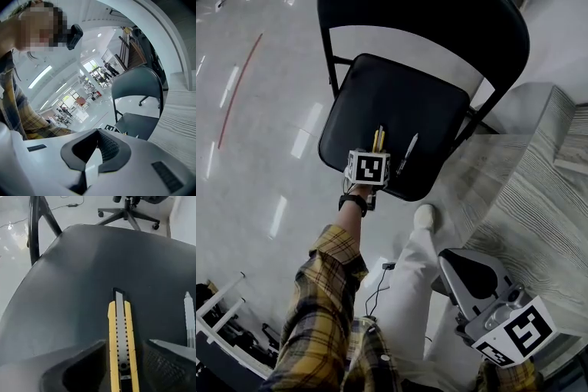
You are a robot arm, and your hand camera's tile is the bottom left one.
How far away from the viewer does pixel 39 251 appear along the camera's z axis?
0.758ft

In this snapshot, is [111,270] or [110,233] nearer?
[111,270]

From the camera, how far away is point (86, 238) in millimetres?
238

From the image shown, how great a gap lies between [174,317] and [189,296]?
2.02 inches

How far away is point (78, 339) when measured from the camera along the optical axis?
130 millimetres

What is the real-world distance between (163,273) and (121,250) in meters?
0.09

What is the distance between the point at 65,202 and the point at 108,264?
1.65 metres

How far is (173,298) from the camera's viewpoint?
143 millimetres

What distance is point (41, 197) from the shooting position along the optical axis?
17.5 cm

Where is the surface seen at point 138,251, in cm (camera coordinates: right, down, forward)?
(8.0, -8.7, 20.4)

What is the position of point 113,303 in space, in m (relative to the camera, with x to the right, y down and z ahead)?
(0.020, 0.012, 0.142)

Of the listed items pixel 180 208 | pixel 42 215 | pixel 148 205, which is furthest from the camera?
pixel 148 205

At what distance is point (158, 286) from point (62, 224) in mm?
1255

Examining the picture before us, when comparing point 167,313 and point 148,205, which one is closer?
point 167,313

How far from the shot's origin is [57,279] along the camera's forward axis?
181 millimetres

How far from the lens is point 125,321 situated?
12.8 cm

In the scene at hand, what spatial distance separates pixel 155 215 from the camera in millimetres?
896

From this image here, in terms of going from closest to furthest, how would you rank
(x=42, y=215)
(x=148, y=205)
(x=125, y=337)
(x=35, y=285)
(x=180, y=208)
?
(x=125, y=337) → (x=35, y=285) → (x=42, y=215) → (x=180, y=208) → (x=148, y=205)

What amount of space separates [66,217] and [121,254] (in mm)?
1292

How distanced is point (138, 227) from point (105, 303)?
2.679 ft

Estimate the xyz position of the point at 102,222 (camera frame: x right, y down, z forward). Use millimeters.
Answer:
(10, -567, 789)

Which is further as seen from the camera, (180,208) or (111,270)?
(180,208)

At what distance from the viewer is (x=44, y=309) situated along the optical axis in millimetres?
155
